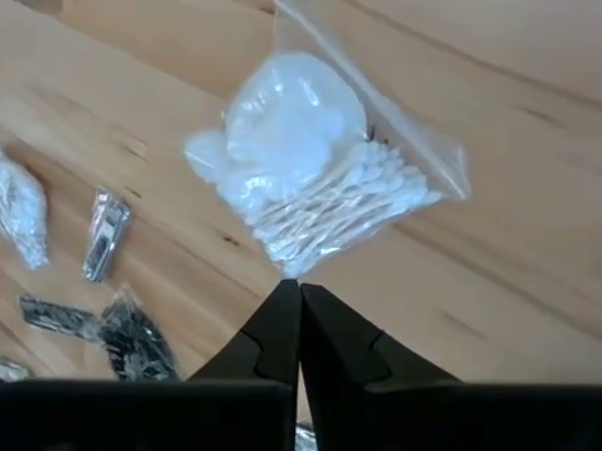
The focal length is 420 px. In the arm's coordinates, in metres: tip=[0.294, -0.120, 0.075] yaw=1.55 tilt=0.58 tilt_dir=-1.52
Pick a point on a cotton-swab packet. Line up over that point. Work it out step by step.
Cotton-swab packet: pixel (318, 160)
Where the gripper would land: (383, 214)
Gap right in the image ≈ -0.025 m
Gap up in the image ≈ 0.019 m
Image right, in the arm's axes = (cos(yaw), sin(yaw)) = (cos(1.55), sin(1.55)) = (0.021, 1.000)
Image up, in the arm's axes = (-sin(yaw), cos(yaw)) = (-1.000, 0.021)
Move = gap right * image right + gap up * image up = -0.025 * (0.021, 1.000) + 0.019 * (-1.000, 0.021) = (-0.020, -0.025) m
New position = tip + move = (0.294, -0.120) + (-0.020, -0.025) = (0.274, -0.145) m
Length of the move = sqrt((-0.020)^2 + (-0.025)^2) = 0.032 m
Lined up to begin with (within 0.02 m)? 0.032 >= 0.02, so no
